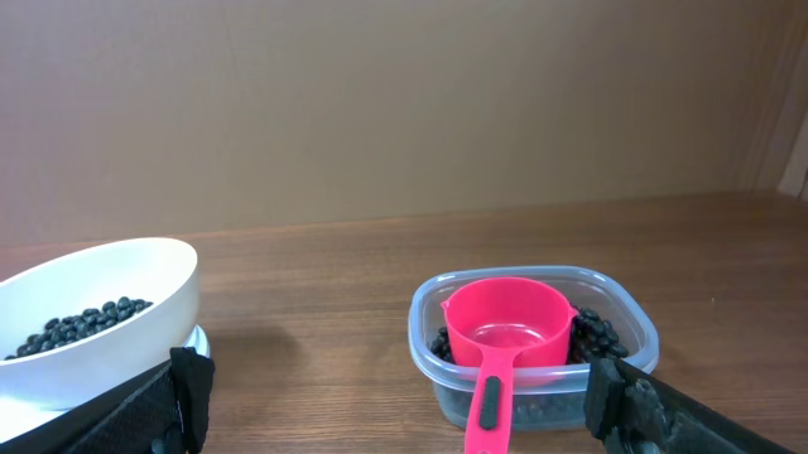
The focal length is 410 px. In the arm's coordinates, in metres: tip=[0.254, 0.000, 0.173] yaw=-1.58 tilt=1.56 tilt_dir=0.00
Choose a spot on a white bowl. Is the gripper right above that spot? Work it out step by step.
White bowl: at (87, 314)
Where the gripper would land: below the image
Error right in the image ~ -0.297 m
Error up in the image ~ 0.222 m
Image right, in the arm's axes = (cos(yaw), sin(yaw)) = (cos(-1.58), sin(-1.58)) = (-0.009, -1.000)
Image up, in the arm's axes = (-sin(yaw), cos(yaw)) = (1.000, -0.009)
Move = error right * image right + error up * image up = -0.297 * (-0.009, -1.000) + 0.222 * (1.000, -0.009) = (0.225, 0.295) m
Goal = tip + move = (0.254, 0.000) + (0.225, 0.295) = (0.479, 0.295) m
Distance to move = sqrt(0.225**2 + 0.295**2) = 0.371 m
Lined up (within 0.02 m)? 0.371 >= 0.02, so no
